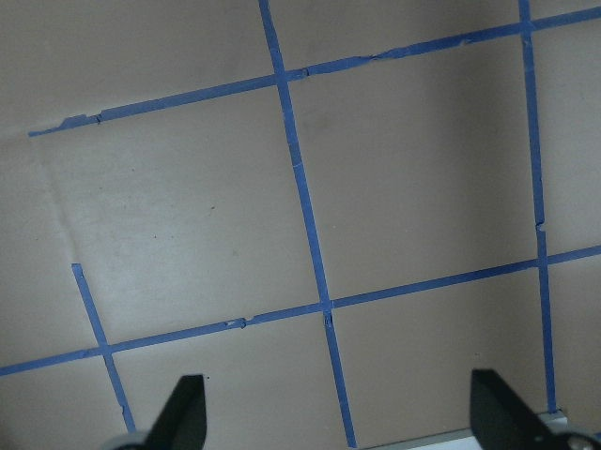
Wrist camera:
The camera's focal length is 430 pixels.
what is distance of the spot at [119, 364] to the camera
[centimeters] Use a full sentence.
From the lens, the spot at [119, 364] is about 47.9 cm away.
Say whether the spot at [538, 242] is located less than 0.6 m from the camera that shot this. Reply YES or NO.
YES
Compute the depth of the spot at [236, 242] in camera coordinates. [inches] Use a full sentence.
The spot at [236, 242] sits 17.8 in from the camera.
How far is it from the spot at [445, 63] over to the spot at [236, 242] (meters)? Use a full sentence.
In the real scene, the spot at [445, 63] and the spot at [236, 242] are separated by 0.272 m, point to point.
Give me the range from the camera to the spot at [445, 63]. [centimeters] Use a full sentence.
Along the camera's viewing axis, the spot at [445, 63] is 41.6 cm out.
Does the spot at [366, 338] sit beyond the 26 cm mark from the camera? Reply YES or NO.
YES
